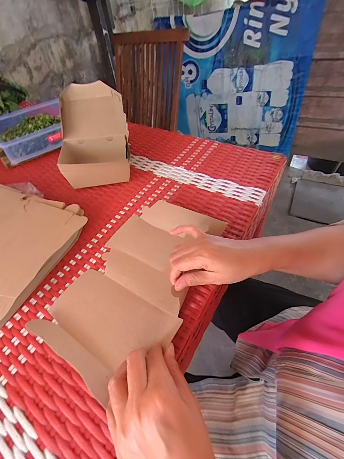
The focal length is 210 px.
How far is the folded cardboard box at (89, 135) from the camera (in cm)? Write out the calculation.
Endpoints: (93, 82), (93, 187)
True size ≈ 22.8 cm
Size in the image = 187 - 82 = 105 px
Depth = focal length * true size / size in the image = 210 * 22.8 / 105 = 45.6 cm
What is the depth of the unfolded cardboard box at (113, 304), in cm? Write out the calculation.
Endpoints: (225, 222), (78, 373)
True size ≈ 31.9 cm
Size in the image = sqrt((225 - 78)^2 + (373 - 222)^2) = 211 px
Depth = focal length * true size / size in the image = 210 * 31.9 / 211 = 31.7 cm
